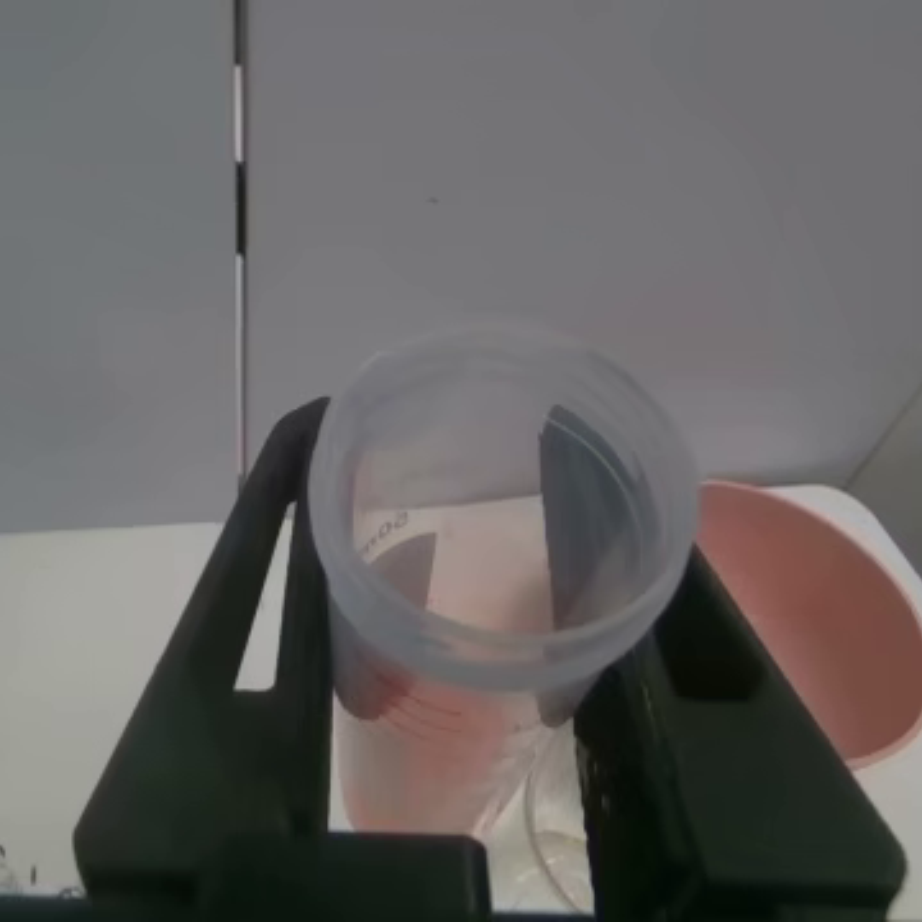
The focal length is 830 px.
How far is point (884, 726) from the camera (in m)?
0.354
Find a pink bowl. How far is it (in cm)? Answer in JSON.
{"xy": [820, 600], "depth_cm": 41.1}
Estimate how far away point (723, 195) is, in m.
0.366
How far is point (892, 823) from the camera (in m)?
0.381
